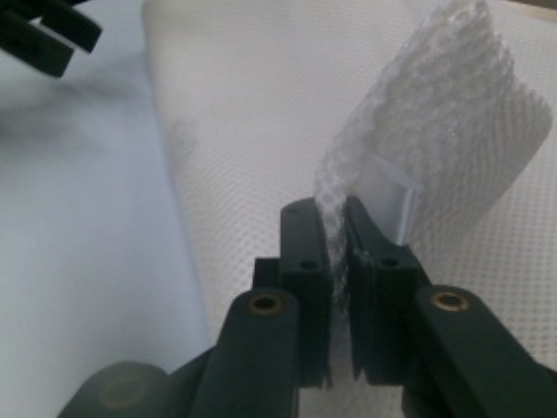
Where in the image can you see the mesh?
(436, 100)

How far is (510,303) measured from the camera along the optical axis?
0.17 meters

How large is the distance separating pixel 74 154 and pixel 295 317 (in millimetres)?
267

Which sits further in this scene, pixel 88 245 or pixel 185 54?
pixel 185 54

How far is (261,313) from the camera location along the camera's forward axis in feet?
0.23

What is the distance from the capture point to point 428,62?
10.6cm

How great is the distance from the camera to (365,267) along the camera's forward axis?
0.266 feet

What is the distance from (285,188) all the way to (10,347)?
0.465ft

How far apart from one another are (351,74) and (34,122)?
0.24 meters

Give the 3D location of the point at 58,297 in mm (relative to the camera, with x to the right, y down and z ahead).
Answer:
(-103, 42, 206)

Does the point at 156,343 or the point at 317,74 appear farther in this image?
the point at 317,74

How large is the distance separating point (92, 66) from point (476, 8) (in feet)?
1.18

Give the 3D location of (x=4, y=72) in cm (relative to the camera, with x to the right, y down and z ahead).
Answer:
(-25.1, -12.5, 40.2)

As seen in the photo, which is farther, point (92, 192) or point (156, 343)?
point (92, 192)

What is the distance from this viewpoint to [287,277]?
0.08 metres

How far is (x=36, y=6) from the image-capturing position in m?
0.33

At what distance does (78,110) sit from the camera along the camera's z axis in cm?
33.4

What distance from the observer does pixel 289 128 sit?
0.828 ft

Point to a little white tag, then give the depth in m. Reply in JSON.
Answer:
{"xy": [390, 198], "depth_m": 0.098}
